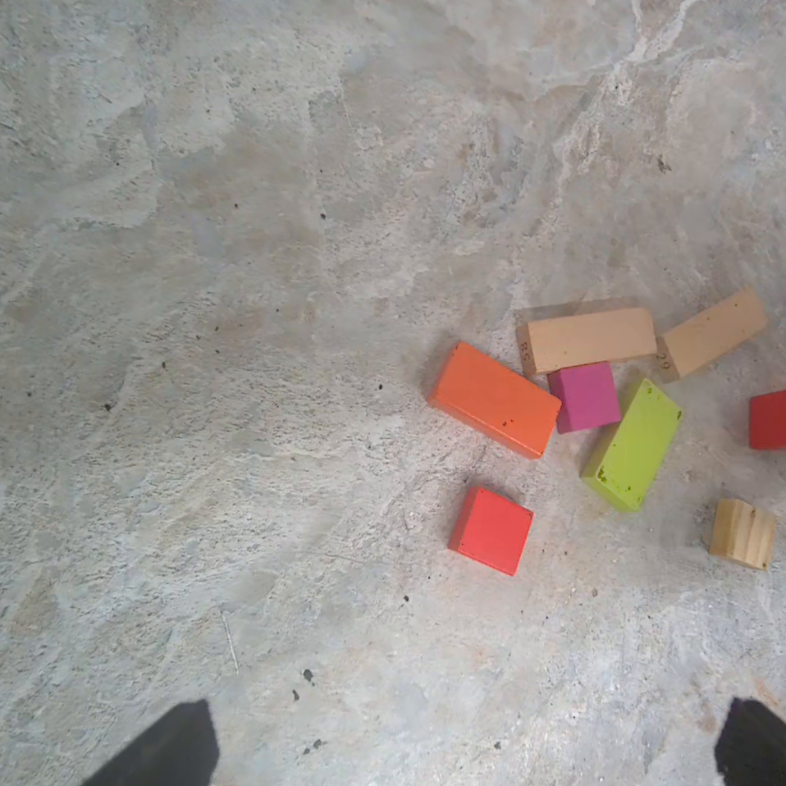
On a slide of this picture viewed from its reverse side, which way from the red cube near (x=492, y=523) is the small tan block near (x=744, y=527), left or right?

Left.

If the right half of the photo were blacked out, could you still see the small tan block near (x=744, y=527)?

No.

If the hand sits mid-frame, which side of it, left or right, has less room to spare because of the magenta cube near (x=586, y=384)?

Right.

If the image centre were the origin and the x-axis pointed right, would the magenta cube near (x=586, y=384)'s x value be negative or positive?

Positive.

